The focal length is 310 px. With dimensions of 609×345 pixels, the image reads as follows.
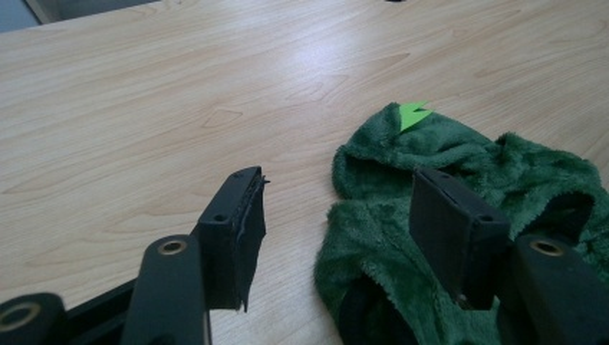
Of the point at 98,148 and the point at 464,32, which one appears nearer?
the point at 98,148

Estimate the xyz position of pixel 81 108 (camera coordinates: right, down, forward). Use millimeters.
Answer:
(-169, -48, 233)

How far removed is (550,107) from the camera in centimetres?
26.4

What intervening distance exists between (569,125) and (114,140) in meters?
0.35

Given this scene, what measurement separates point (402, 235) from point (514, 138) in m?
0.10

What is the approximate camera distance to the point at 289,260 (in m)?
0.18

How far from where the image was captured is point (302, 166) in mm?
216

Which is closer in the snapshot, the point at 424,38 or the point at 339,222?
the point at 339,222

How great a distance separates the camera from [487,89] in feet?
0.89

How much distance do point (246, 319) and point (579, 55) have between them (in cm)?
39.0

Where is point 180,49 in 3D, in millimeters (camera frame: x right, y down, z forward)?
(-112, -111, 279)

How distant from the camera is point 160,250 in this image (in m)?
0.07

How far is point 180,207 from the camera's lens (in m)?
0.19

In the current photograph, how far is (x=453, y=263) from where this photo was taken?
0.08 m

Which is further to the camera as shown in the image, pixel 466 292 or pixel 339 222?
pixel 339 222

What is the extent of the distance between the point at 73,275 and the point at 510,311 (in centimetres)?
19.8

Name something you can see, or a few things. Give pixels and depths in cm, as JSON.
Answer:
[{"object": "fleece", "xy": [461, 160], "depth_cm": 20.1}]

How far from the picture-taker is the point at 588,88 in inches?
11.03
